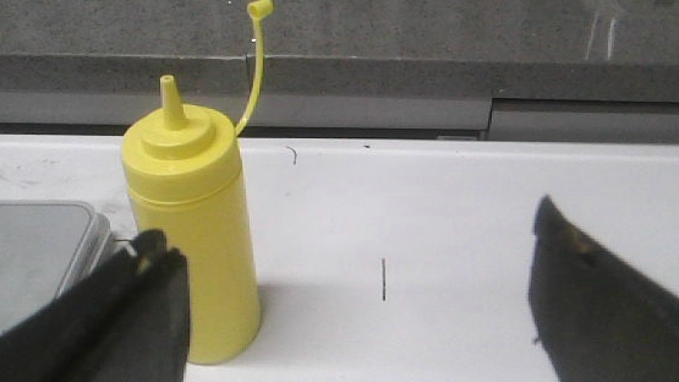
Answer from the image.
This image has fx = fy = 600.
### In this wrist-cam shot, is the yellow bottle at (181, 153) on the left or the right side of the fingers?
Left, no doubt.

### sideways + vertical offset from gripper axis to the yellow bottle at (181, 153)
It's 86mm left and 60mm down.

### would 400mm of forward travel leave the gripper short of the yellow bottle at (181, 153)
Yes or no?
No.

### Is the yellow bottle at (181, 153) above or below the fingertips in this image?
The yellow bottle at (181, 153) appears above the fingertips in the image.

